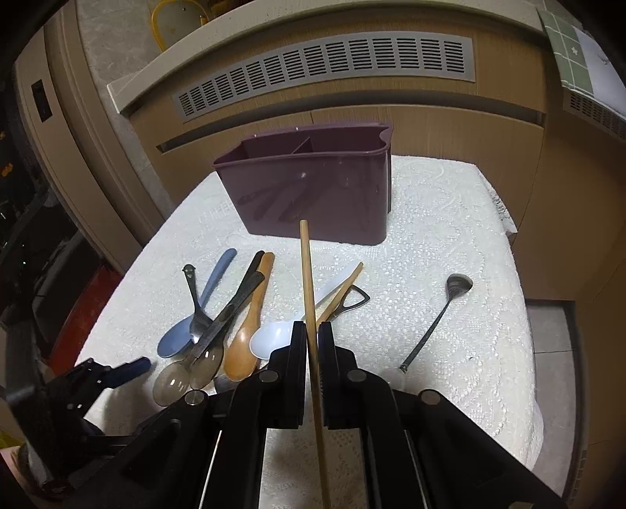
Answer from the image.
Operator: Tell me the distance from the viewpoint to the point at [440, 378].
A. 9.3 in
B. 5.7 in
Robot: B. 5.7 in
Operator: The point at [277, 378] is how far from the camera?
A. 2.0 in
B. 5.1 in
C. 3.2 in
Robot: C. 3.2 in
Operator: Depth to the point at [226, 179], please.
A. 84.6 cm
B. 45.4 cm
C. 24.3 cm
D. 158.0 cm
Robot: C. 24.3 cm
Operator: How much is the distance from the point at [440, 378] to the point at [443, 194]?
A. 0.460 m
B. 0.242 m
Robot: B. 0.242 m
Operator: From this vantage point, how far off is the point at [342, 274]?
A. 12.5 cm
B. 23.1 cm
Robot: B. 23.1 cm
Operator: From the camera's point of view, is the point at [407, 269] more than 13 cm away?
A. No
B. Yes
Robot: B. Yes
